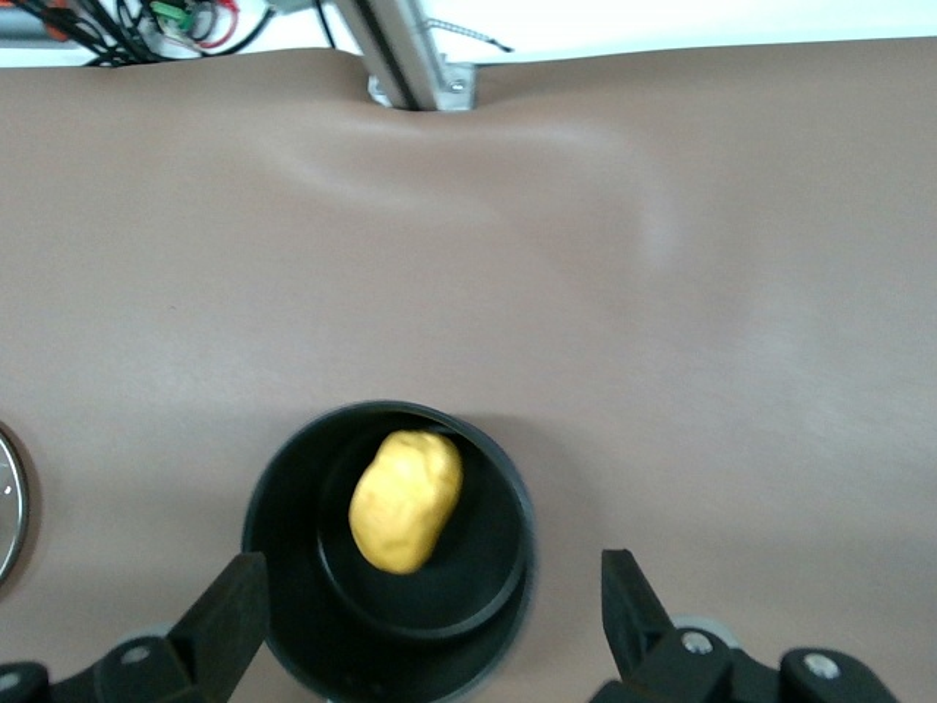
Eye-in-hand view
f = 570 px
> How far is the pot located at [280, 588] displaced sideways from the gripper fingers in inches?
4.2 inches to the left
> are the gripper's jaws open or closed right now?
the jaws are open, with a wide gap between them.
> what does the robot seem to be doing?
probably putting something in or taking it out of a container
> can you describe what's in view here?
a dark round container with a lumpy yellow object inside sits on a smooth brownish-beige surface, between two black gripper fingers. at the top there's a metal post bolted down, along with a tangle of cables in the corner. part of a round, shiny-rimmed item pokes in at the left edge.
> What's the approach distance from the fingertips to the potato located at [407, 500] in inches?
6.7 inches
